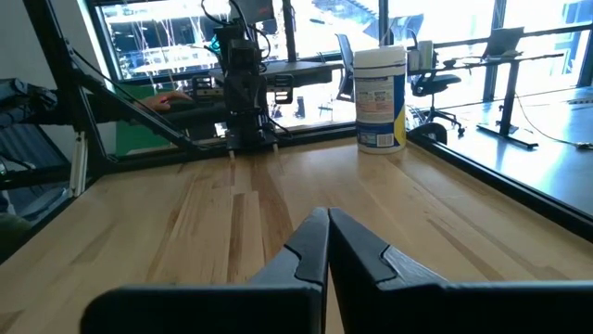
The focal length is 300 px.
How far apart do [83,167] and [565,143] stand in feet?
11.116

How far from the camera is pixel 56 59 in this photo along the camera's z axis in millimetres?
569

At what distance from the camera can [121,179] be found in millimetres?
620

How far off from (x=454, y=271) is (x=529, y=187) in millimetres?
207

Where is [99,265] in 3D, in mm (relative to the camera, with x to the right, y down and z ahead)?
(-250, 123, 371)

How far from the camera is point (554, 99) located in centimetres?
348.5

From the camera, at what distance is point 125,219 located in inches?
18.46

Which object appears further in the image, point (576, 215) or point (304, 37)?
point (304, 37)

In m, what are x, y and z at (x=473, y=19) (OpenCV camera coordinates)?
(1.757, -1.502, 3.003)

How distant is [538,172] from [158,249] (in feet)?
8.804

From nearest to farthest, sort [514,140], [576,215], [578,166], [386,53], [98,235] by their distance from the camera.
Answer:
[576,215] → [98,235] → [386,53] → [578,166] → [514,140]

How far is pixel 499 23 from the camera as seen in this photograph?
302.8 centimetres

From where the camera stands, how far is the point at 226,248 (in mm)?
380

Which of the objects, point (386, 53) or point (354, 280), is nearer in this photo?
point (354, 280)

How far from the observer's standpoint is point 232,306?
0.115 ft

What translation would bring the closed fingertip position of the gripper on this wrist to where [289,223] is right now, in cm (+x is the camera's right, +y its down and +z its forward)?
(-2.4, 5.9, 30.9)

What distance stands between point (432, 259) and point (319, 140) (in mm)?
446

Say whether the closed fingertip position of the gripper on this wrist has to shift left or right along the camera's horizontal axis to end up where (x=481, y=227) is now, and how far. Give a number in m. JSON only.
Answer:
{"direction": "right", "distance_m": 0.214}

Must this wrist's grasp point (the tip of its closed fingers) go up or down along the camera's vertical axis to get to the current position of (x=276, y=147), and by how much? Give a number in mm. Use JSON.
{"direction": "up", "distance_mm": 65}

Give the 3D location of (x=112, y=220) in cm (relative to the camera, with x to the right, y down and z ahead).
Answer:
(-29.5, 8.3, 47.0)

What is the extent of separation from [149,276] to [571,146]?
132.15 inches

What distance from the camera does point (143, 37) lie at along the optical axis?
271.9 cm

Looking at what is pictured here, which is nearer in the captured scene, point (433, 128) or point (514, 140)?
point (433, 128)

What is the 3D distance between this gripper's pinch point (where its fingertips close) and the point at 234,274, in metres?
0.264

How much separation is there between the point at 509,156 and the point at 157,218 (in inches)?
112.02

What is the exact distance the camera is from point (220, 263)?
354mm

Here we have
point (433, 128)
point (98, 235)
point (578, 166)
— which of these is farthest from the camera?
point (578, 166)
